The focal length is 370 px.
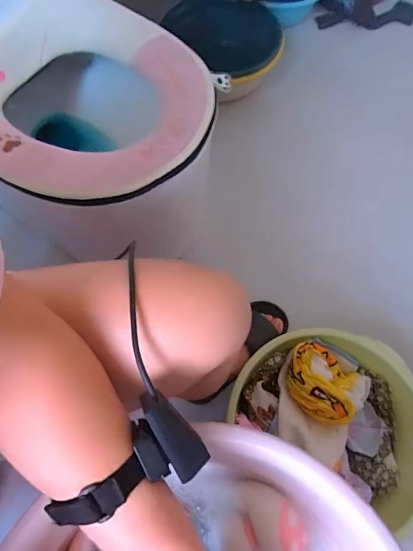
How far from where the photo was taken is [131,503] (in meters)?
0.264

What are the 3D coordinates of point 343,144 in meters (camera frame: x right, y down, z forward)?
(0.479, -0.457, 1.294)

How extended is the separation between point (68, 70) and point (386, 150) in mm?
1059

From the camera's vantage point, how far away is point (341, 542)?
0.382 m

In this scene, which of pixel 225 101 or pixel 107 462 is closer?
pixel 107 462

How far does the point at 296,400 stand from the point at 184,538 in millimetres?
419

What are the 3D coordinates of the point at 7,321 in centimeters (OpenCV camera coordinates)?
(-13.1, 3.0, 24.3)

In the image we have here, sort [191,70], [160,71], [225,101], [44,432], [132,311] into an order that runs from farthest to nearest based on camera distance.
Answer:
[225,101], [160,71], [191,70], [132,311], [44,432]

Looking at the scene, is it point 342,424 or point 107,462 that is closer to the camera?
point 107,462

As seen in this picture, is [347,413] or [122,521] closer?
[122,521]

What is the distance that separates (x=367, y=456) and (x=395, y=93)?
1.189 metres

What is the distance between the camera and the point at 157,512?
273mm

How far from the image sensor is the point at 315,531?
38.7 cm

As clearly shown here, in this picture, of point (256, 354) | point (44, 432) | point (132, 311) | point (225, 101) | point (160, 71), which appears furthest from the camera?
point (225, 101)

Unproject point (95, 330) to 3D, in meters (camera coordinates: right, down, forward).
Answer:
(-0.091, 0.045, 0.301)

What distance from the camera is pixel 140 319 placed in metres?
0.302

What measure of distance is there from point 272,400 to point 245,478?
0.265 metres

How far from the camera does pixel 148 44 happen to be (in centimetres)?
61.1

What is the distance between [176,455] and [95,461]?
0.198 ft

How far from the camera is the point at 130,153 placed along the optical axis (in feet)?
1.664

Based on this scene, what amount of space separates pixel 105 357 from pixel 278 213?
1190 mm

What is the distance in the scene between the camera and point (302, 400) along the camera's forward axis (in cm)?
64.8

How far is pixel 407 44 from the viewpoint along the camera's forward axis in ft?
4.065
